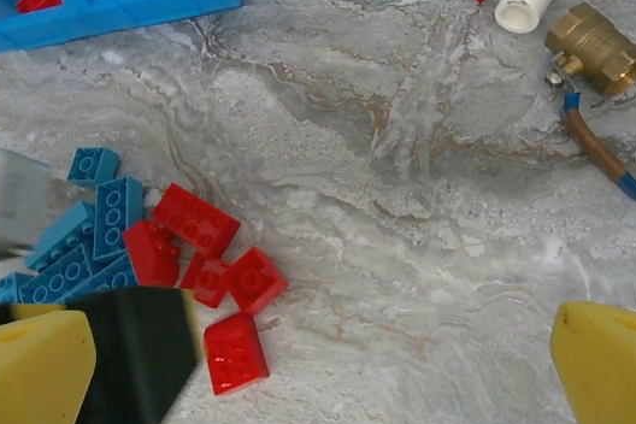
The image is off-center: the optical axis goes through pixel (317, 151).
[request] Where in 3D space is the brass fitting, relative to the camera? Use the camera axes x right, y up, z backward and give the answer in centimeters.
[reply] 17.5, 6.1, -29.0
